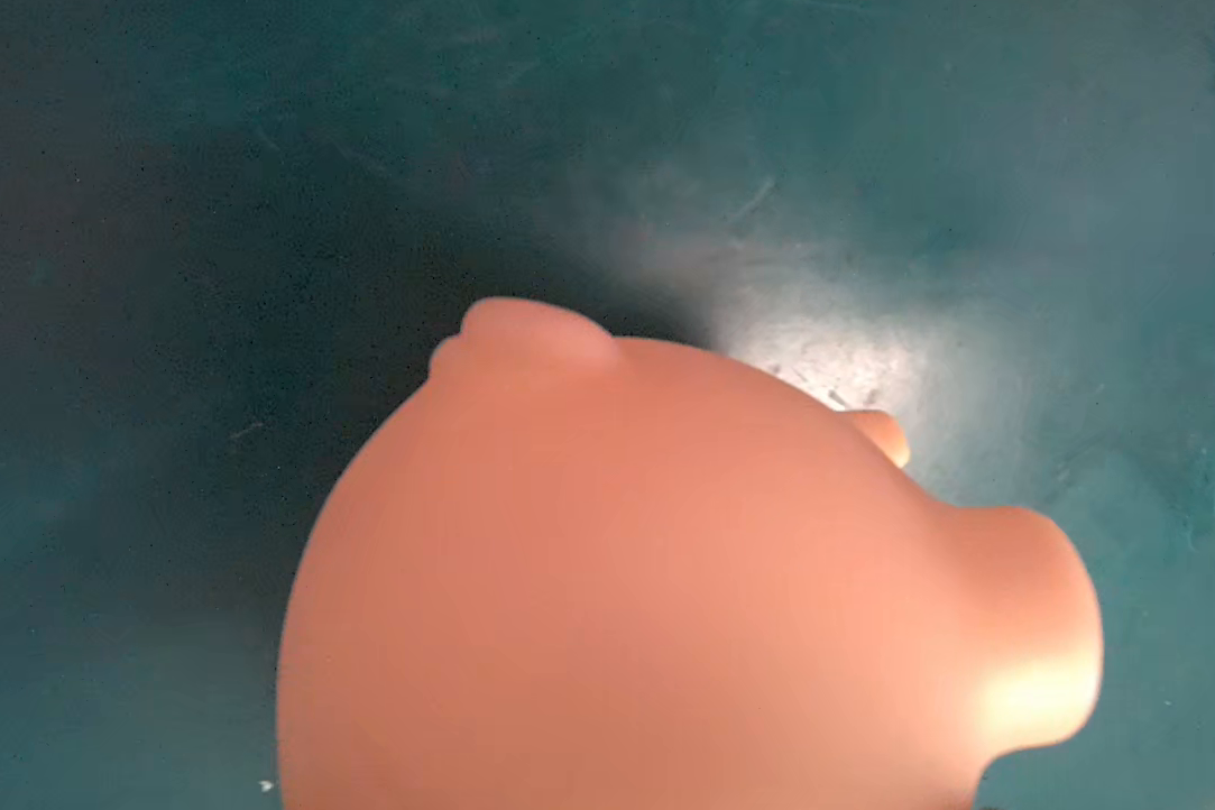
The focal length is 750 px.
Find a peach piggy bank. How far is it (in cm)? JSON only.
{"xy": [664, 669], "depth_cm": 8.2}
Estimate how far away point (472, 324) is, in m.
0.108
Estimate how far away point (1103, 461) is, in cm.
22.3
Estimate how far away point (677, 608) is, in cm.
8.3
